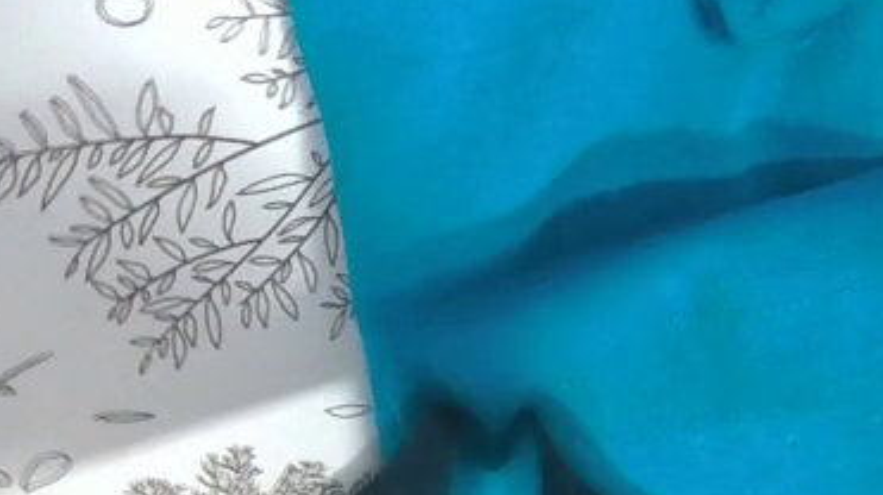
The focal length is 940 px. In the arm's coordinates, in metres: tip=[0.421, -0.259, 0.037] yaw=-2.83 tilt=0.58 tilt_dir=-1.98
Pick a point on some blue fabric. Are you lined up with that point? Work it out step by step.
Blue fabric: at (796, 79)
Going straight down, the gripper lands at: (463, 384)
Gap right in the image ≈ 0.059 m
Gap up in the image ≈ 0.046 m
Image right, in the arm's axes = (cos(yaw), sin(yaw)) = (cos(-2.83), sin(-2.83)) = (-0.952, -0.307)
Image up, in the arm's axes = (-sin(yaw), cos(yaw)) = (0.307, -0.952)
Move = gap right × image right + gap up × image up = 0.059 × (-0.952, -0.307) + 0.046 × (0.307, -0.952) = (-0.042, -0.062) m
New position = tip + move = (0.421, -0.259) + (-0.042, -0.062) = (0.379, -0.321) m
Length of the move = √((-0.042)² + (-0.062)²) = 0.075 m
Lined up (within 0.02 m)? 0.075 ≥ 0.02, so no
